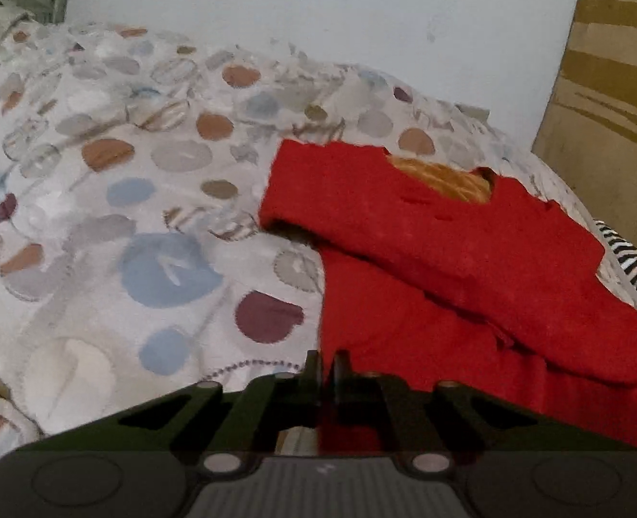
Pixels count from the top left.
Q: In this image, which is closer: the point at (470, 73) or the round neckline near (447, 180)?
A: round neckline near (447, 180)
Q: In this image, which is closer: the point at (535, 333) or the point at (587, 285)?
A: point at (535, 333)
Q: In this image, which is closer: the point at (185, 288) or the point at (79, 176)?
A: point at (185, 288)
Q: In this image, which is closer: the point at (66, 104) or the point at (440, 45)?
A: point at (66, 104)
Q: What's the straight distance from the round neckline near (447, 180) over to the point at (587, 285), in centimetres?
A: 22.2
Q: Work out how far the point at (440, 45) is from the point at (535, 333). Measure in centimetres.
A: 139.8
